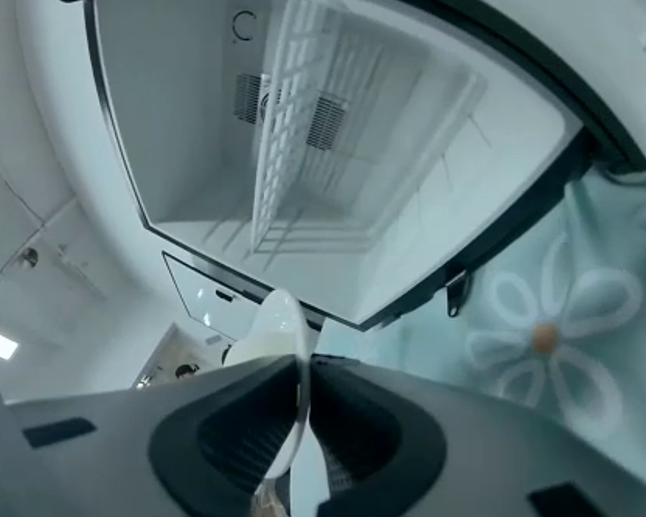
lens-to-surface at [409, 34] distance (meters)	0.2
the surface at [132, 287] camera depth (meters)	2.3
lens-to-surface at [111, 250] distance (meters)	1.9
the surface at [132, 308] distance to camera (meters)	2.3
